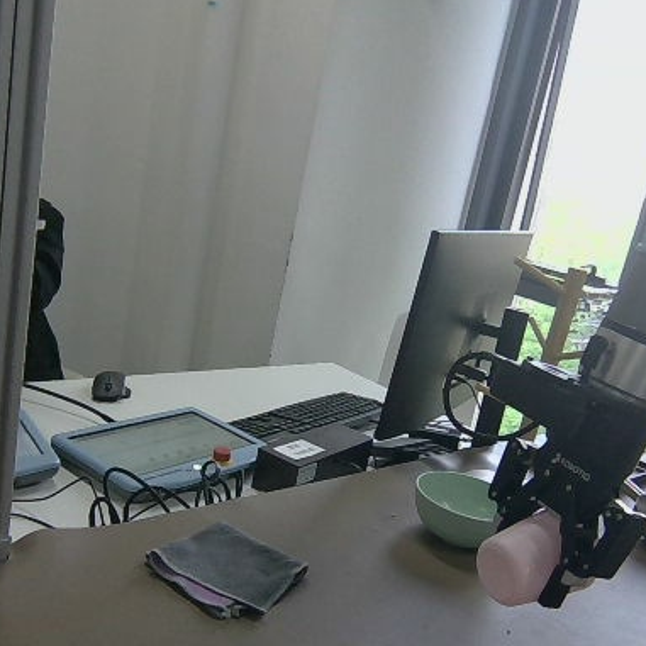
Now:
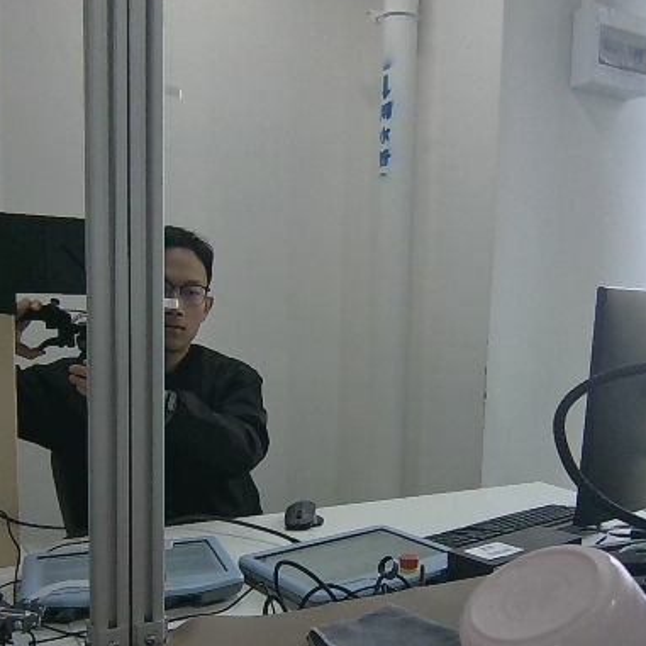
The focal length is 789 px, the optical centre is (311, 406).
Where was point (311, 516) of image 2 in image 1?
[119, 388]
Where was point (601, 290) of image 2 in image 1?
[433, 233]
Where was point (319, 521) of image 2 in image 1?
[127, 393]
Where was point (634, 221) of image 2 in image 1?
[447, 108]
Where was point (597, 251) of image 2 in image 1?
[410, 134]
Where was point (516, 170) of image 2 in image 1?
[349, 36]
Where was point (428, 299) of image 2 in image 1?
[243, 154]
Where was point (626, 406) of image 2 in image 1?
[434, 335]
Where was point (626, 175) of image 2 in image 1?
[448, 60]
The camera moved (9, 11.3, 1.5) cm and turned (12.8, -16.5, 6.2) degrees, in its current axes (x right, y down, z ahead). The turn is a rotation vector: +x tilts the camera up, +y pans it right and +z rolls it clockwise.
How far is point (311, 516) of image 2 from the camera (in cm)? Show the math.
Match in image 1: (119, 388)
Lens distortion: small
With the camera's turn undone = (119, 388) rotated by (-12.8, 16.5, -6.2) degrees = (358, 574)
Disparity in y = 574 - 516 = 58 px
Pixels from centre = 574 - 406 = 168 px
Depth = (focal length * move down - pixels from centre * move ahead) / disparity = (789 * 11.3 - 168 * 1.5) / 58 = (8915.7 - 252) / 58 = 8663.7 / 58 = 149.4 cm
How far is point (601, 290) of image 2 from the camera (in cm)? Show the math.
Match in image 1: (433, 233)
Lens distortion: small
With the camera's turn undone = (433, 233) rotated by (-12.8, 16.5, -6.2) degrees = (666, 380)
Disparity in y = 380 - 290 = 90 px
Pixels from centre = 380 - 406 = -26 px
Depth = (focal length * move down - pixels from centre * move ahead) / disparity = (789 * 11.3 - (-26) * 1.5) / 90 = (8915.7 - (-39)) / 90 = 8954.7 / 90 = 99.5 cm
